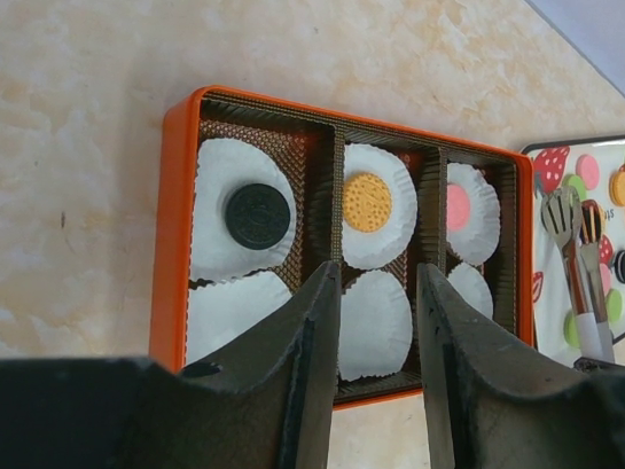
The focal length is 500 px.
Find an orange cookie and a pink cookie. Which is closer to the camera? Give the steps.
Orange cookie: at (367, 200), depth ≈ 40.1 cm
Pink cookie: at (459, 202), depth ≈ 47.3 cm
Depths: 40.1 < 47.3
Closer: orange cookie
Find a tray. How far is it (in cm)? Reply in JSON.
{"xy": [607, 148], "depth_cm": 66.7}
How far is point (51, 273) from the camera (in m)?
0.279
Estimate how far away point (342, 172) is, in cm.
36.1
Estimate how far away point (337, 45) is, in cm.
40.9
